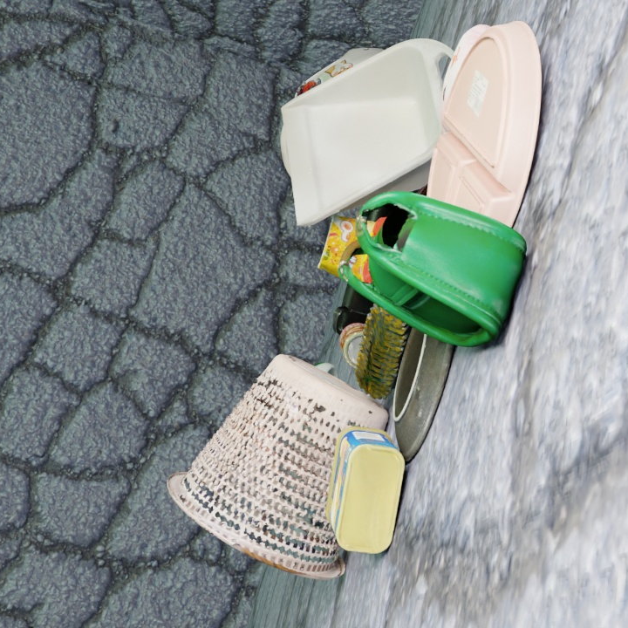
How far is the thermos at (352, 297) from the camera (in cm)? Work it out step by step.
Edge pixels: (391, 212), (336, 333)
Actual size parallel to the image plane ~ 22.4 cm
Apparent size = sqrt((391 - 336)**2 + (333 - 212)**2) = 133 px
Focal length ~ 800 px
Depth = focal length * actual size / apparent size = 800 * 22.4 / 133 = 134.7 cm
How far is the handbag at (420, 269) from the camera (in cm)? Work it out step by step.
Edge pixels: (355, 232), (514, 294)
Actual size parallel to the image plane ~ 11.9 cm
Apparent size = sqrt((514 - 355)**2 + (294 - 232)**2) = 171 px
Depth = focal length * actual size / apparent size = 800 * 11.9 / 171 = 55.7 cm
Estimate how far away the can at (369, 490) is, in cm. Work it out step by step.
Edge pixels: (374, 428), (354, 552)
Actual size parallel to the image plane ~ 11.6 cm
Apparent size = sqrt((374 - 354)**2 + (552 - 428)**2) = 126 px
Depth = focal length * actual size / apparent size = 800 * 11.6 / 126 = 73.7 cm
